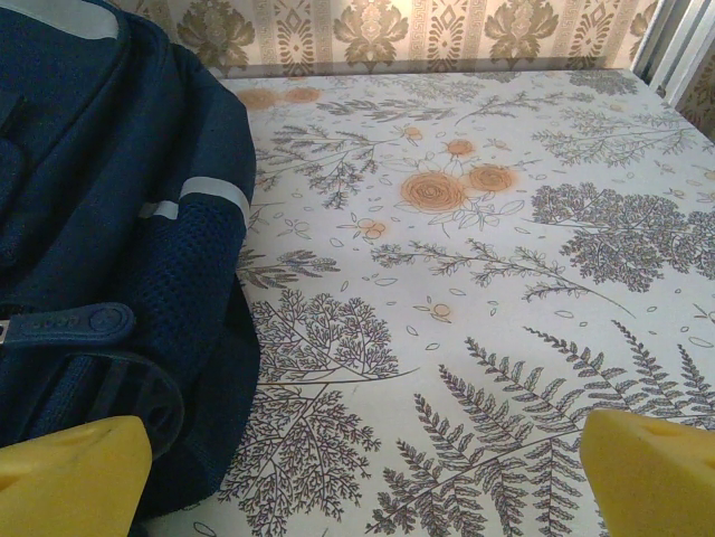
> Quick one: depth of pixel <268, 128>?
~0.326m
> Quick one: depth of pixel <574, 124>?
~0.330m
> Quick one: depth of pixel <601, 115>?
~0.340m
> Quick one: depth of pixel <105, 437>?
~0.080m
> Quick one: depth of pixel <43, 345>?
~0.114m
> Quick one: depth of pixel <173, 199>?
~0.179m
